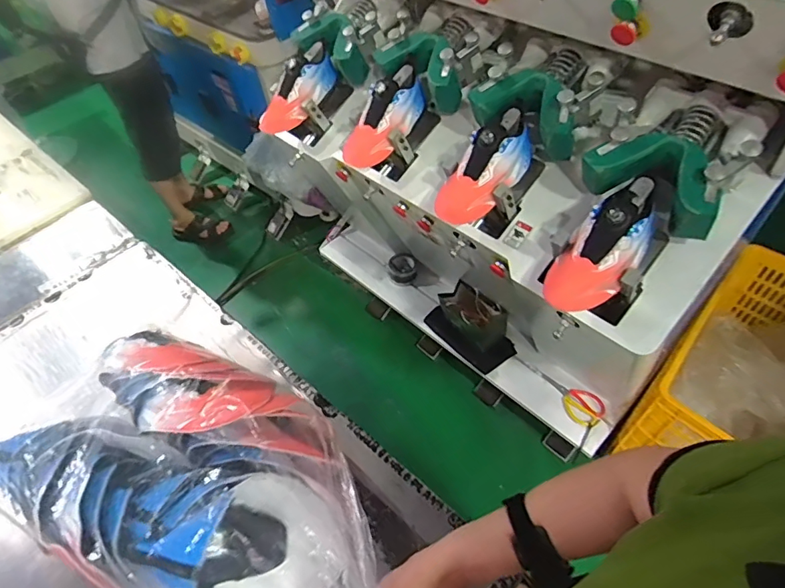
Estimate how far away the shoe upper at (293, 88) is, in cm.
122.7
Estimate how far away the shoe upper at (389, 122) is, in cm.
110.9
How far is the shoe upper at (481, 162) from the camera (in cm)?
98.3
